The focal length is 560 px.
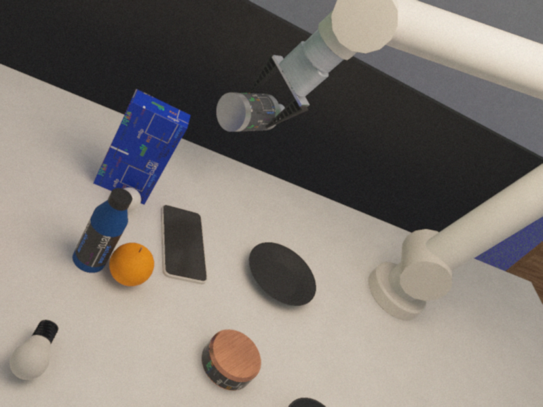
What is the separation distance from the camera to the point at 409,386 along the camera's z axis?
3.304ft

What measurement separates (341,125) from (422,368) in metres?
0.637

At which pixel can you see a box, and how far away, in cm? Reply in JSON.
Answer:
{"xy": [142, 145], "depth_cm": 89.5}

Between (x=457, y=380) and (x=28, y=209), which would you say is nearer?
(x=28, y=209)

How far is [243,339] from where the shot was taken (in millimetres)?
837

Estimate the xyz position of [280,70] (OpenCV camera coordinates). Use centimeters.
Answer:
(1.6, -22.8, 95.7)

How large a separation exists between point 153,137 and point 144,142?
0.019 m

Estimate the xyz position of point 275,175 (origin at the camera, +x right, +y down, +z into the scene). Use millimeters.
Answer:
(12, -77, 1523)

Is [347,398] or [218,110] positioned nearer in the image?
[347,398]

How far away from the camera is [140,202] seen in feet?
3.188

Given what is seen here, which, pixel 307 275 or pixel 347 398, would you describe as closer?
pixel 347 398

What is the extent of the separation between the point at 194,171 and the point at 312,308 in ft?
1.161

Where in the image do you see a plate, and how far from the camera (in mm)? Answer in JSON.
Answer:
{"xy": [282, 273], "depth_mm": 1033}

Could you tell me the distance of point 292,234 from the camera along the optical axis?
1138mm

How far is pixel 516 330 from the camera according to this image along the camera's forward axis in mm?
1329

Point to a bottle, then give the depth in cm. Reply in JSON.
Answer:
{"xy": [102, 232], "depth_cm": 76.7}

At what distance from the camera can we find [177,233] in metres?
0.958

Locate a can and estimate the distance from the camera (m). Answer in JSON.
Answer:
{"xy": [231, 359], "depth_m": 0.800}

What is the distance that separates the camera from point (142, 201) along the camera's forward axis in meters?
0.970

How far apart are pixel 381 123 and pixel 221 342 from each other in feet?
2.670

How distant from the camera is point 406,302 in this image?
44.02 inches
